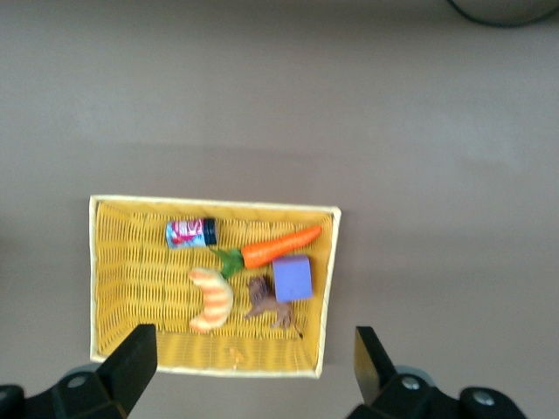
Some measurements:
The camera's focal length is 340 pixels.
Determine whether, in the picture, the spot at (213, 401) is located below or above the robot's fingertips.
Below

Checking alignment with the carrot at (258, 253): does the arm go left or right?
Left

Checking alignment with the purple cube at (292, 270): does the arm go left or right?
Right

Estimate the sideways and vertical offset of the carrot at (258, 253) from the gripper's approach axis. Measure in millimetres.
Left 23 mm, then down 58 mm

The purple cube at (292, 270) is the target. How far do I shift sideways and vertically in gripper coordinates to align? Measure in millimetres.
Right 31 mm, then down 81 mm

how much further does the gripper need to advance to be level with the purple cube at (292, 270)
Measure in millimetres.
377 mm

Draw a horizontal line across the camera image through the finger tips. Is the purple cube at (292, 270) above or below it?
Above

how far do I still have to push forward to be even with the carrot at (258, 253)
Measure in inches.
15.6 in

